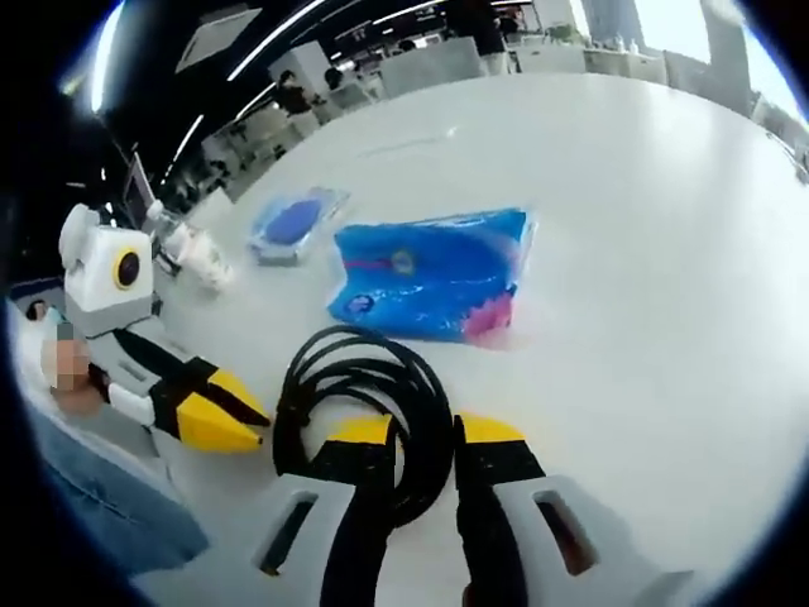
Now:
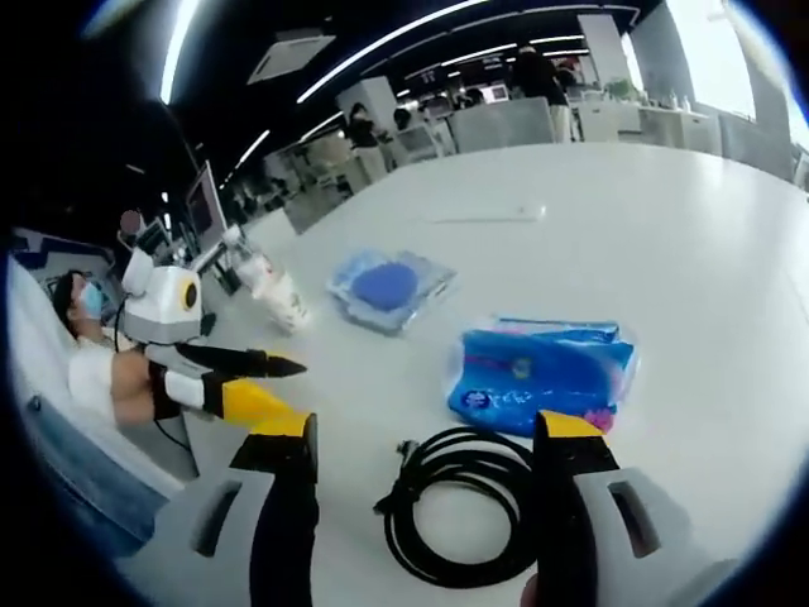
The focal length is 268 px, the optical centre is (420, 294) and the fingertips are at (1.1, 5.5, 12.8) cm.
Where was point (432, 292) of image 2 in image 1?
[328, 214]
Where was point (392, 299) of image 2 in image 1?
[296, 231]
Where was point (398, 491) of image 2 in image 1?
[282, 413]
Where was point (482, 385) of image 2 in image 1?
[366, 288]
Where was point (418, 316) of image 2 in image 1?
[312, 239]
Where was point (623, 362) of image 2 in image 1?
[517, 233]
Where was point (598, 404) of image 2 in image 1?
[496, 289]
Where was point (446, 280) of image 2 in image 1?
[343, 200]
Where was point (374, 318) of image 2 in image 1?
[279, 253]
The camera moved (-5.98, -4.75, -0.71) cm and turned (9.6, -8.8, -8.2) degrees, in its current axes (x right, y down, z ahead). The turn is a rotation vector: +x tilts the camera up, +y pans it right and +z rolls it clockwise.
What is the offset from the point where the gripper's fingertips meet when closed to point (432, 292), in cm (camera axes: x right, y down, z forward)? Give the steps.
In image 1: (328, 214)
Lens distortion: too large to triangulate
Estimated depth ≈ 29.2 cm
Right of the camera = (x − centre x) × depth / focal length = (432 − 420) × 29.2 / 268 = 1.3 cm
Down from the camera = (y − centre y) × depth / focal length = (292 − 294) × 29.2 / 268 = -0.2 cm
Offset = (right, down, depth) − fingertips = (1.3, -0.2, 29.2) − (1.1, 5.5, 12.8) = (0.2, -5.7, 16.4) cm
Between the fingers? no
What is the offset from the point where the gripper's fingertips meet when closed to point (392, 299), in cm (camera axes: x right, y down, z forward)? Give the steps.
In image 1: (296, 231)
Lens distortion: too large to triangulate
Estimated depth ≈ 33.0 cm
Right of the camera = (x − centre x) × depth / focal length = (392 − 420) × 33.0 / 268 = -3.4 cm
Down from the camera = (y − centre y) × depth / focal length = (299 − 294) × 33.0 / 268 = 0.6 cm
Offset = (right, down, depth) − fingertips = (-3.4, 0.6, 33.0) − (1.1, 5.5, 12.8) = (-4.5, -4.9, 20.2) cm
Between the fingers? no
